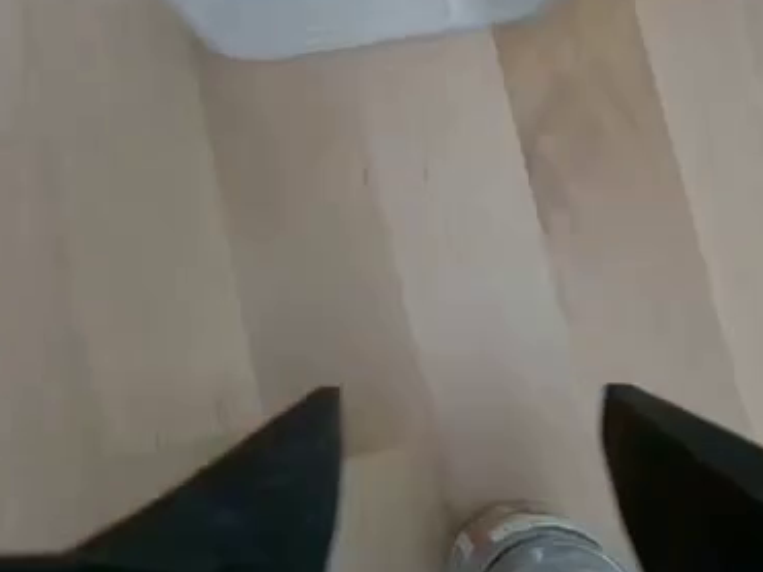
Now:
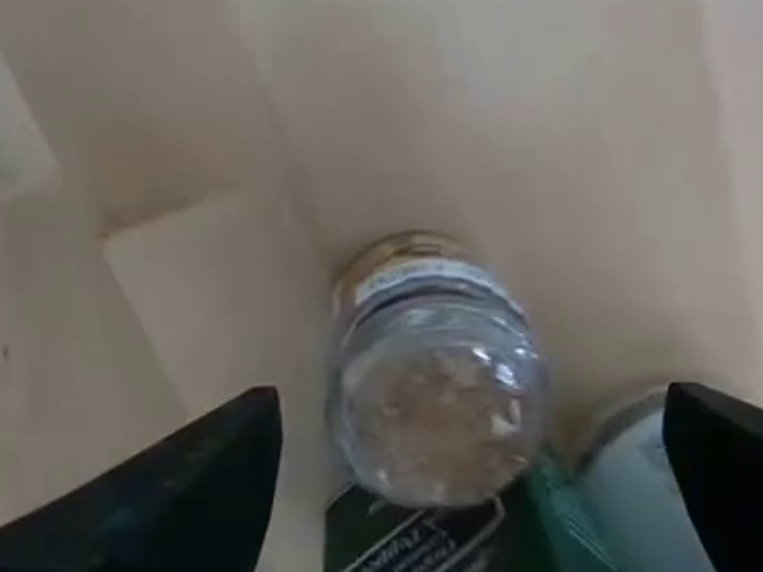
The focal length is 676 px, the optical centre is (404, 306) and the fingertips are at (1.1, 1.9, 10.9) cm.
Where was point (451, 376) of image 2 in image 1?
out of view
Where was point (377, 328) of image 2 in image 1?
[508, 565]
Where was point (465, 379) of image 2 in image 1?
out of view
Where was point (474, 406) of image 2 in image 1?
out of view
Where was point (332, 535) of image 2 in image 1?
out of view
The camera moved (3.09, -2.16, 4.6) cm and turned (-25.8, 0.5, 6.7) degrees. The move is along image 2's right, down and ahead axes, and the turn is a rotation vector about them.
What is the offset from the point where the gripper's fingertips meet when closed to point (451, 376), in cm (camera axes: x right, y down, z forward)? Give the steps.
Same point in image 1: out of view, so can't triangulate
Estimated depth ≈ 10.8 cm
Right of the camera = (x - centre x) * depth / focal length = (451 - 404) * 10.8 / 676 = 0.8 cm
Down from the camera = (y - centre y) * depth / focal length = (376 - 306) * 10.8 / 676 = 1.1 cm
Offset = (right, down, depth) - fingertips = (0.8, 1.1, 10.8) - (1.1, 1.9, 10.9) = (-0.3, -0.8, -0.1) cm
If I closed now, would that point be between the fingertips? yes
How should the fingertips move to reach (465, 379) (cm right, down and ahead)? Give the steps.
Same point in image 1: out of view, so can't triangulate
Estimated depth ≈ 10.8 cm
Right of the camera = (x - centre x) * depth / focal length = (465 - 404) * 10.8 / 676 = 1.0 cm
Down from the camera = (y - centre y) * depth / focal length = (379 - 306) * 10.8 / 676 = 1.2 cm
Offset = (right, down, depth) - fingertips = (1.0, 1.2, 10.8) - (1.1, 1.9, 10.9) = (-0.1, -0.7, -0.1) cm
If I closed now, would that point be between the fingertips? yes
